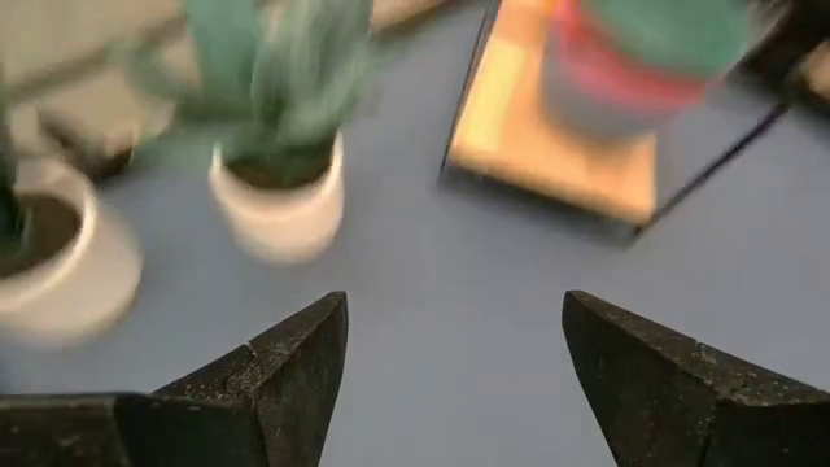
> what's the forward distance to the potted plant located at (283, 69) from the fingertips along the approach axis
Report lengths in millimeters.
172 mm
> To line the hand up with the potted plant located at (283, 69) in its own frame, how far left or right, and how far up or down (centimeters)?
9.1 cm left, then 6.5 cm up
